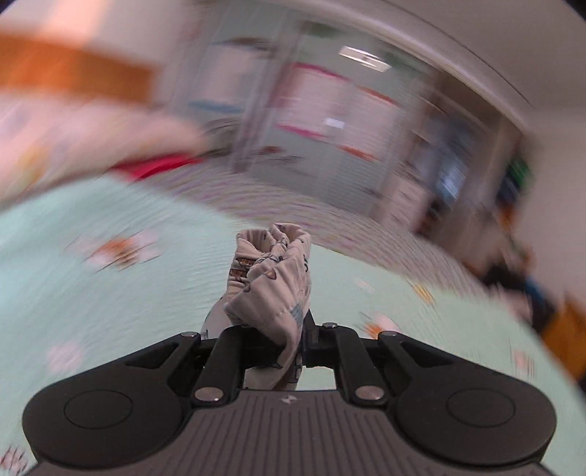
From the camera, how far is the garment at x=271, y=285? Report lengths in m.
0.10 m
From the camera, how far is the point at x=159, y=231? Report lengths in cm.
58 cm
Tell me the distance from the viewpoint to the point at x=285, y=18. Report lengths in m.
1.77 m
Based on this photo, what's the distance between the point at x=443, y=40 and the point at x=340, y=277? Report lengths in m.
2.67 m
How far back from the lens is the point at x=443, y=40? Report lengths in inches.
67 in
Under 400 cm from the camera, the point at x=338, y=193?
yes
